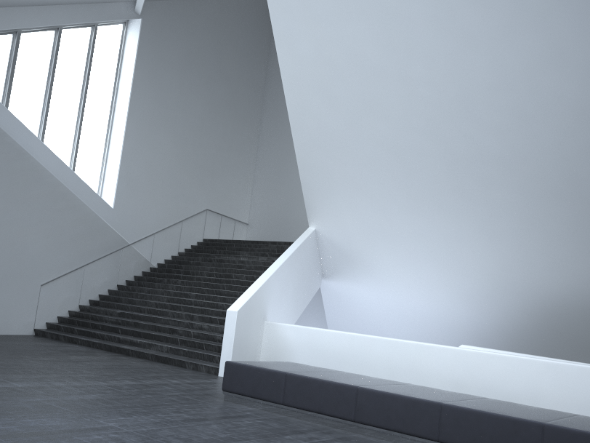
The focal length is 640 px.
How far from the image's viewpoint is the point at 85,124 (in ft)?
61.3

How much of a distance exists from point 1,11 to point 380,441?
517 inches

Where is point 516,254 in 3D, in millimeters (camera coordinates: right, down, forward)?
(4611, 680, 13276)

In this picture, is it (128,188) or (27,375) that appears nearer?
(27,375)

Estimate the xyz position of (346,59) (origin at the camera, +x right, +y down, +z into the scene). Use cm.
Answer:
(102, -321, 1283)

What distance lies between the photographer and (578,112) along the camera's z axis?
10165 mm

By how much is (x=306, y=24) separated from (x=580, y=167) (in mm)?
5868

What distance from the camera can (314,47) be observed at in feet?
43.3

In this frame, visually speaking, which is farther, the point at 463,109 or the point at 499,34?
the point at 463,109

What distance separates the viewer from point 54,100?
1753 centimetres

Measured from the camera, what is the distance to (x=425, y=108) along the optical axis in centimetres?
1229

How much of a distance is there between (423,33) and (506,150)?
8.54 ft

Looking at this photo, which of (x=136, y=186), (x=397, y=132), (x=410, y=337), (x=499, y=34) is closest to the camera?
(x=499, y=34)

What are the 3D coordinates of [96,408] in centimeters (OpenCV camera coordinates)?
(-235, 221, 764)

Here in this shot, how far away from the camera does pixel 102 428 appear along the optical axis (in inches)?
261

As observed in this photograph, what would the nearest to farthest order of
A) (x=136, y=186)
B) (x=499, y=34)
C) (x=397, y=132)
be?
(x=499, y=34), (x=397, y=132), (x=136, y=186)

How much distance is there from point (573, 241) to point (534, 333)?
343 cm

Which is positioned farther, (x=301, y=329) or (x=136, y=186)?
(x=136, y=186)

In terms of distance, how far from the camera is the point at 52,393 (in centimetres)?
834

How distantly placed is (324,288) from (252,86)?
10.4 metres

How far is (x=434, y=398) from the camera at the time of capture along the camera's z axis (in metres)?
7.65

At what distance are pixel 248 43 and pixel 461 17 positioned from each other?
1680 centimetres

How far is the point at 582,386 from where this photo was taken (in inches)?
387
